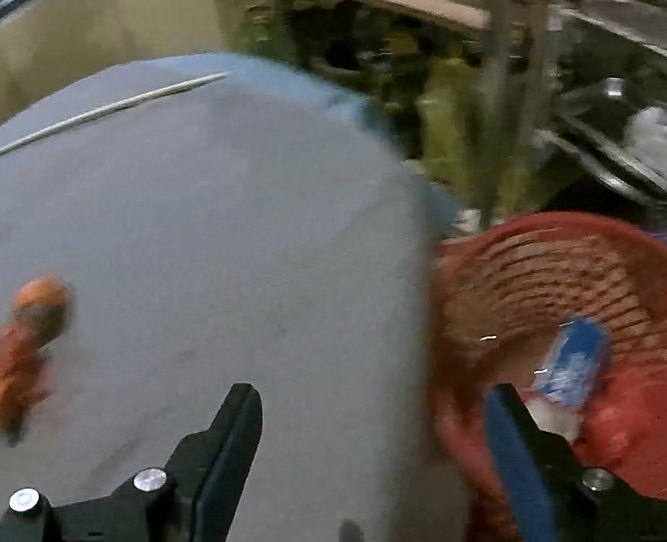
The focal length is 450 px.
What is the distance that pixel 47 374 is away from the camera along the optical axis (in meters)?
0.253

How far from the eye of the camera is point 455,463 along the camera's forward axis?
0.234 metres

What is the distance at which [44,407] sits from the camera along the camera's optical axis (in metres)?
0.237

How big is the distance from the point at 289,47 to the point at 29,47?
914 millimetres

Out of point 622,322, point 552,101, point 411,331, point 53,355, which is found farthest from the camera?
point 552,101

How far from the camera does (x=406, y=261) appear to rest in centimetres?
25.8

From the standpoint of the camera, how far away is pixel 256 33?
4.724 ft

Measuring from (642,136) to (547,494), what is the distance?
589 millimetres

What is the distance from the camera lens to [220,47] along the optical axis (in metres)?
1.472

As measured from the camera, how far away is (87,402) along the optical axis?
235 millimetres

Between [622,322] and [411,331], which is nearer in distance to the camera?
[411,331]

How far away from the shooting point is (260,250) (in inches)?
11.05

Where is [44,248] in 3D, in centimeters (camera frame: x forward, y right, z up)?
(33.7, -25.6, 2.0)

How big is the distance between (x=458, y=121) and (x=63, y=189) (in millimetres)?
594

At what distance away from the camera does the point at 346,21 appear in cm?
114.4

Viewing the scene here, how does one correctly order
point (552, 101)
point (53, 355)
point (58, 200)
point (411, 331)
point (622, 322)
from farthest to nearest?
1. point (552, 101)
2. point (58, 200)
3. point (622, 322)
4. point (53, 355)
5. point (411, 331)

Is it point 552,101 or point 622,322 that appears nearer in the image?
point 622,322

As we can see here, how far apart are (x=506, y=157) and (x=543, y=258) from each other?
343 mm

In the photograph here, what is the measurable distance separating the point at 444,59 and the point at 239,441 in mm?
755

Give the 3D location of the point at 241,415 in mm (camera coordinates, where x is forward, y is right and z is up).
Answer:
(100, -22, -34)

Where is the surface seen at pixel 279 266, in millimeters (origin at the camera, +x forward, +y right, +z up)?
(269, -32, 3)

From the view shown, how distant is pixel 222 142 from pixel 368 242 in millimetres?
181

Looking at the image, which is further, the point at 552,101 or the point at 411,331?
the point at 552,101
